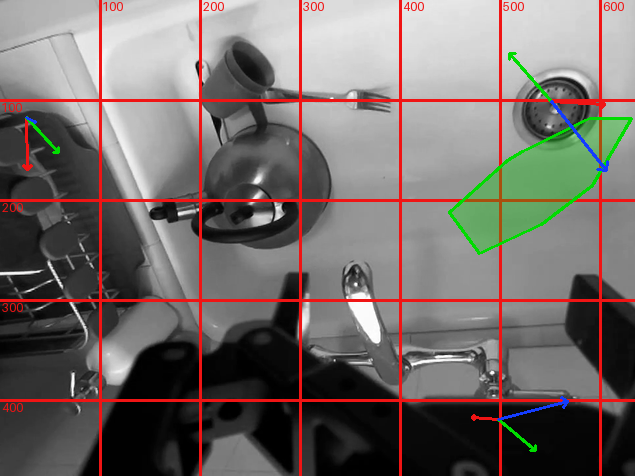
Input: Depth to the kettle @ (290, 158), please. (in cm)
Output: 73.1 centimeters
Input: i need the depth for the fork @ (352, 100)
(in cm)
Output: 72.2 centimeters
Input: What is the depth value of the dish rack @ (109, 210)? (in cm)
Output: 69.1 centimeters
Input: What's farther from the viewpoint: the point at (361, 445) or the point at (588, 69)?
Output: the point at (588, 69)
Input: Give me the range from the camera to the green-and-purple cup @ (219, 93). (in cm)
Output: 72.0 centimeters
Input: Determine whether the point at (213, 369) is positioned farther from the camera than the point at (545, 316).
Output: no
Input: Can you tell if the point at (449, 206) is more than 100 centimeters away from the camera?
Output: no
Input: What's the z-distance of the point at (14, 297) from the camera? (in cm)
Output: 77.5 centimeters
